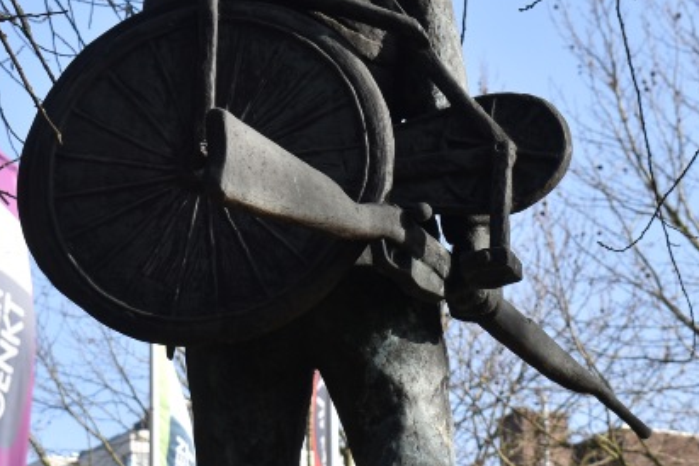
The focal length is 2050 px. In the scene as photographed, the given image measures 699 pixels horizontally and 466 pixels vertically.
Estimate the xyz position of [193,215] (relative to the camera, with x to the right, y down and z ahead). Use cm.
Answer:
(-32, -4, 424)

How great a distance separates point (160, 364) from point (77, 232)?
36.3 feet

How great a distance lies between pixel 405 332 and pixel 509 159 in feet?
1.45

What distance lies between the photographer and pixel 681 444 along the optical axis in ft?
63.9

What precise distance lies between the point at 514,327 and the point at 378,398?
1.52 ft

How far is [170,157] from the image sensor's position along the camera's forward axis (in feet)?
14.1

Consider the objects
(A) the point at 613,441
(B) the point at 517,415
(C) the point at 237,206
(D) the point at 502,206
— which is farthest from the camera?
(B) the point at 517,415

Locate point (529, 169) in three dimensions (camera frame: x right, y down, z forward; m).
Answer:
(0.40, -0.14, 4.60)

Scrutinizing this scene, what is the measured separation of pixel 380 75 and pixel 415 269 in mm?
567

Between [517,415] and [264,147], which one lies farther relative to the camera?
[517,415]

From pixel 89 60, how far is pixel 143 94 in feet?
0.51

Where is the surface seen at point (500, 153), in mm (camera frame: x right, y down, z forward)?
(331, -173, 4481)

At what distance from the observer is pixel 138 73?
4.35 metres

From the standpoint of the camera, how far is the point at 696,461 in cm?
1874

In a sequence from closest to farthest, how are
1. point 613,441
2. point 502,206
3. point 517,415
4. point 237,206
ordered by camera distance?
point 237,206, point 502,206, point 613,441, point 517,415

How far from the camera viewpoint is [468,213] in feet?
14.8

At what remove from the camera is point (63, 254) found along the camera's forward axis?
14.0ft

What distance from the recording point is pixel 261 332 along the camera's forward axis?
4.17 metres

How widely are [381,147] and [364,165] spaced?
5 centimetres

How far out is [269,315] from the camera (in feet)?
13.6

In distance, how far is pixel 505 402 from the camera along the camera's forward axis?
2133 cm

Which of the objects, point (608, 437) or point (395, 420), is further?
point (608, 437)

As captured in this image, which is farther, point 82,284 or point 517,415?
point 517,415
